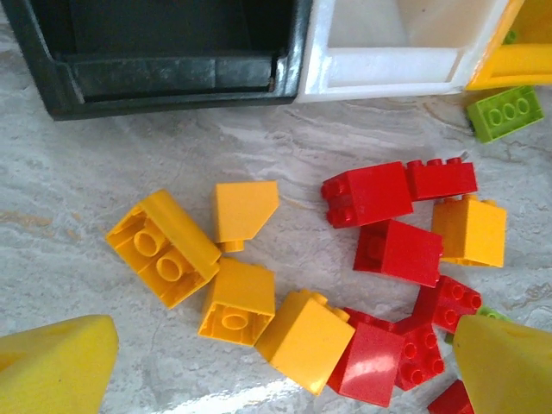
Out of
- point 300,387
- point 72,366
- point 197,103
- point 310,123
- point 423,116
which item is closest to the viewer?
point 72,366

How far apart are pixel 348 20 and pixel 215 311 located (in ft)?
0.697

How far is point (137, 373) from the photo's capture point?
17.2cm

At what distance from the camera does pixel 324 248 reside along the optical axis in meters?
0.212

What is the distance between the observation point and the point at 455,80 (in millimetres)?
216

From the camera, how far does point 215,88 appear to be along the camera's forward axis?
16.9 cm

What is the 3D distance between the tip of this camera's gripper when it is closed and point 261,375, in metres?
0.116

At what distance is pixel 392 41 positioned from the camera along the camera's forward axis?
24.6 cm

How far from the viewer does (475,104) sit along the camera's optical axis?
0.250 metres

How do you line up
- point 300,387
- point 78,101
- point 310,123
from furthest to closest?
point 310,123, point 300,387, point 78,101

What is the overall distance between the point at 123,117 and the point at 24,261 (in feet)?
0.290

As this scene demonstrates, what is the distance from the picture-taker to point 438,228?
0.231 meters

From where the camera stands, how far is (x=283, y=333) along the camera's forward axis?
0.558 ft

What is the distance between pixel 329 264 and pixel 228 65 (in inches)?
5.03

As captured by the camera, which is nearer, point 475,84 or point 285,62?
point 285,62

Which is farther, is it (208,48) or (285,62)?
(208,48)

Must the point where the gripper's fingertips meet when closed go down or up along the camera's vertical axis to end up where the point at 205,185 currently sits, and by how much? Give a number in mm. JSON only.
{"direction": "up", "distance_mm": 47}

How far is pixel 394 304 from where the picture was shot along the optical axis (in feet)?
0.730

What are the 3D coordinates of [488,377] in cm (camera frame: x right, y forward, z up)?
(4.9, 7.9, -4.0)

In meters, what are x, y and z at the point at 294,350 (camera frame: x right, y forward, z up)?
(0.007, 0.167, -0.071)

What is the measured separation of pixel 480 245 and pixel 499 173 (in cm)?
8.9

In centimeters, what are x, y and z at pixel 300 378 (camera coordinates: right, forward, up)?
(1.0, 16.6, -8.4)

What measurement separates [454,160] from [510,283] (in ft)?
0.374

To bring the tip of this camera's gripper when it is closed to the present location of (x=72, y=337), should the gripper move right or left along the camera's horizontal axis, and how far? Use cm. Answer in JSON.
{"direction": "left", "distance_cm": 4.8}

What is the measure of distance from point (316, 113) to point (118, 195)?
13.0cm

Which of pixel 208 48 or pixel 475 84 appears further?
pixel 475 84

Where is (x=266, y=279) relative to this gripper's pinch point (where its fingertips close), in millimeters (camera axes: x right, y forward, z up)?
(-9, 89, -4)
